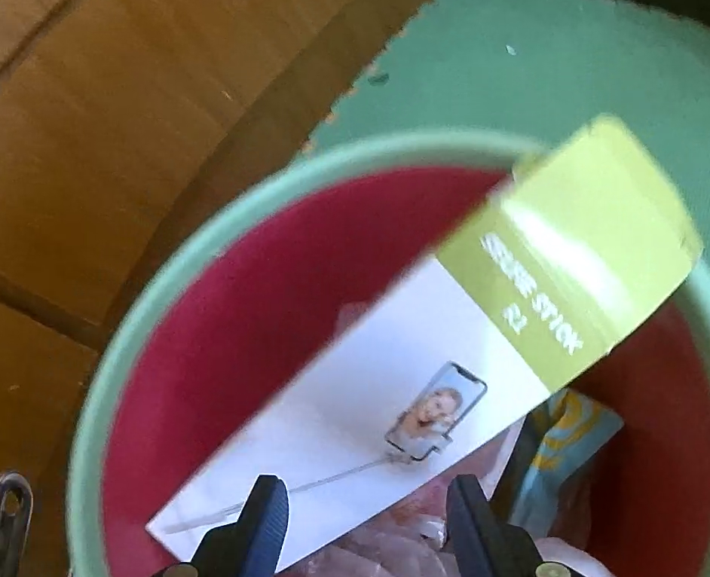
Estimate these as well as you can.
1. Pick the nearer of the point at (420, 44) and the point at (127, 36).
the point at (127, 36)
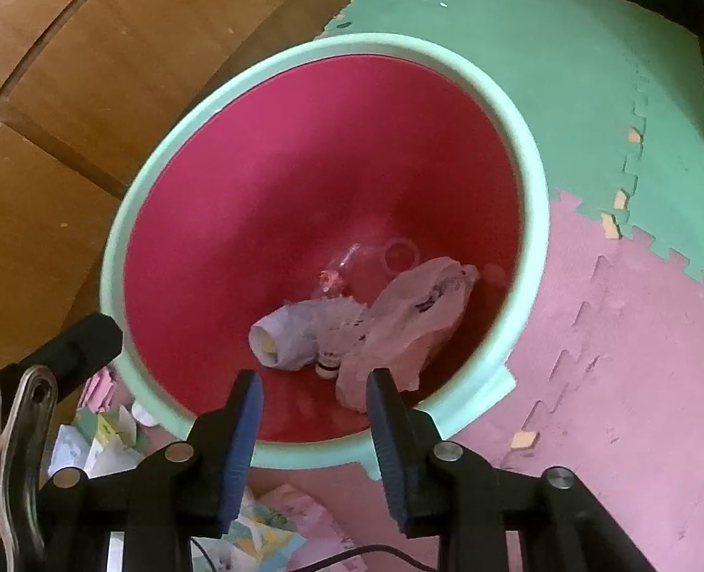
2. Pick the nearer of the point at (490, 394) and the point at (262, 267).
the point at (490, 394)
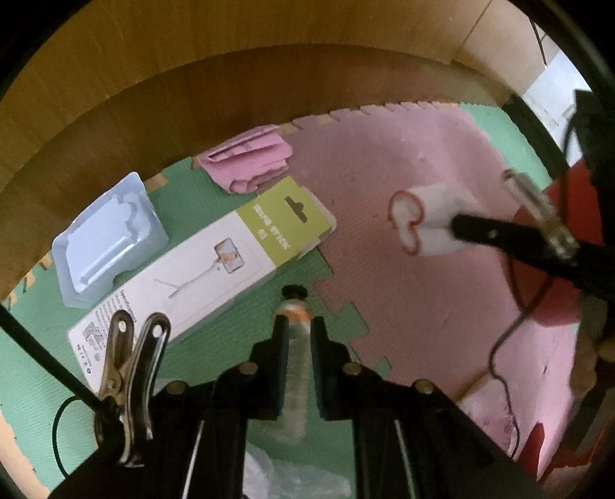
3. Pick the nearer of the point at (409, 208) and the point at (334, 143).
the point at (409, 208)
